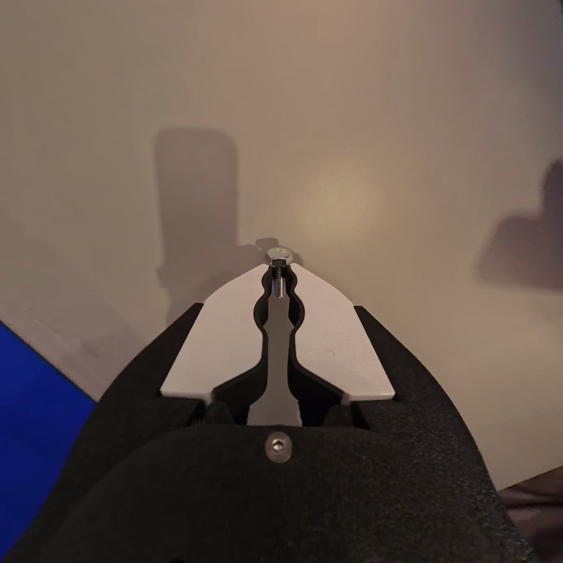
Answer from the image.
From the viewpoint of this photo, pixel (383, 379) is 68 mm away.
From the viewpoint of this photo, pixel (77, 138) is 139 mm away.
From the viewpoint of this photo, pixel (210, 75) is 130 mm away.
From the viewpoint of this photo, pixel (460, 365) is 204 mm away.
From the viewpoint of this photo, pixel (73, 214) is 154 mm away.
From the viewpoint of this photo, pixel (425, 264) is 171 mm away.
